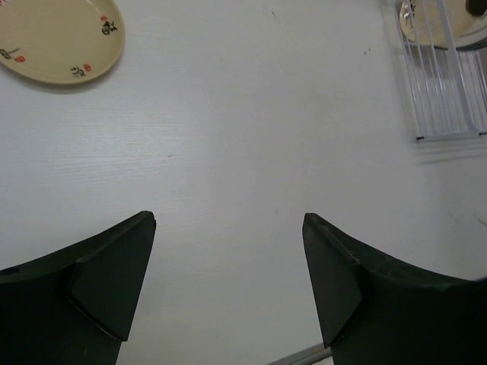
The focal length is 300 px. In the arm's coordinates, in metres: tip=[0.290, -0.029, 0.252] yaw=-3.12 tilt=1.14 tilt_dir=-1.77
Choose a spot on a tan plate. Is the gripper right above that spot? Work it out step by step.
Tan plate: at (62, 42)
Spot straight below the gripper: (151, 235)
Gap right in the image: about -0.120 m
Gap up in the image: about 0.225 m
Image right, in the arm's axes = (cos(yaw), sin(yaw)) = (cos(-3.12), sin(-3.12)) = (-1.000, -0.022)
Image up, in the arm's axes = (-sin(yaw), cos(yaw)) = (0.022, -1.000)
Move = gap right * image right + gap up * image up = -0.120 * (-1.000, -0.022) + 0.225 * (0.022, -1.000) = (0.125, -0.222) m
Target = tip + move = (0.290, -0.029) + (0.125, -0.222) = (0.415, -0.251) m
Distance to move = sqrt(0.125^2 + (-0.222)^2) = 0.255 m
Lined up (within 0.02 m)? 0.255 >= 0.02, so no
